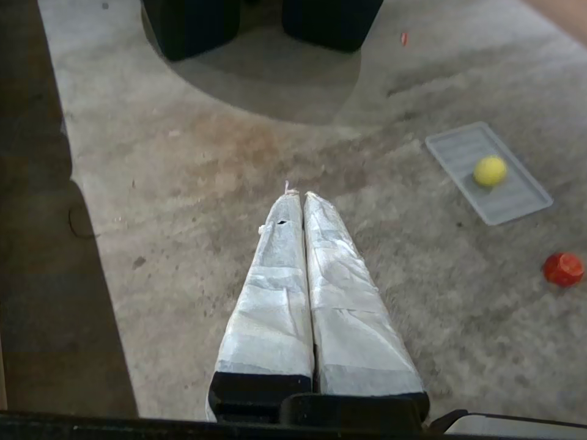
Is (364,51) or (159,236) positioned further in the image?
(364,51)

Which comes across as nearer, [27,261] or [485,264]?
[27,261]

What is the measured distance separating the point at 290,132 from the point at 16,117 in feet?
2.194

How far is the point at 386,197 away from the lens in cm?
90.4

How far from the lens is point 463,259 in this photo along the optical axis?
0.841 m

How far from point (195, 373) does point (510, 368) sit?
0.561m

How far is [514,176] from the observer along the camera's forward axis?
3.197 ft

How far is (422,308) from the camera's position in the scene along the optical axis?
2.539 feet

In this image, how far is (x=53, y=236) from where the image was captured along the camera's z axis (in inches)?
29.99

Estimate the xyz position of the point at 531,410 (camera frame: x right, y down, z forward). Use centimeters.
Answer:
(40.4, 32.5, 69.6)

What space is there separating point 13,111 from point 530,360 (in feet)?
4.099

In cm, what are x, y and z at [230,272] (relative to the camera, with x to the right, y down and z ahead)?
(-12.5, 10.3, 76.7)

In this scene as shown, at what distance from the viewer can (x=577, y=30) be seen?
1349 millimetres

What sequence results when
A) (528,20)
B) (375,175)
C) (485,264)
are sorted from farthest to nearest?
(528,20) > (375,175) > (485,264)

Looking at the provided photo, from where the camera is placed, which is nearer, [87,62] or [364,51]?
[87,62]

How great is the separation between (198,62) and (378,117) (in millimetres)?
512

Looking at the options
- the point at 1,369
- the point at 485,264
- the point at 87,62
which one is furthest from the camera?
the point at 87,62

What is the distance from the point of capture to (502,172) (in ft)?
2.982

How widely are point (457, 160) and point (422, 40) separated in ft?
1.559

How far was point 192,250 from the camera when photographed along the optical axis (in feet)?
2.562

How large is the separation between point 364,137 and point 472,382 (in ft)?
1.912

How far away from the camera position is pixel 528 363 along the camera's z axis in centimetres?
74.0

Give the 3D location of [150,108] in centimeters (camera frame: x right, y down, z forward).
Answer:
(-36.3, -28.2, 97.4)
